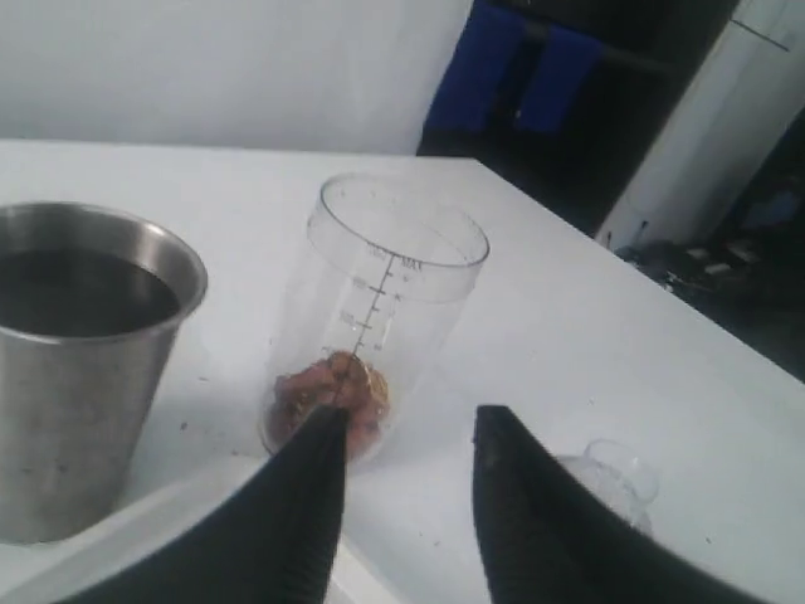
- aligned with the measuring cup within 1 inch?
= no
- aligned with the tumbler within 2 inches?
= no
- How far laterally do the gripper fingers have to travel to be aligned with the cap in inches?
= 4.1 to the right
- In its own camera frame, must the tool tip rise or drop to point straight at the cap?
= down
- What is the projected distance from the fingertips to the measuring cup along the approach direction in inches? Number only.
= 6.1
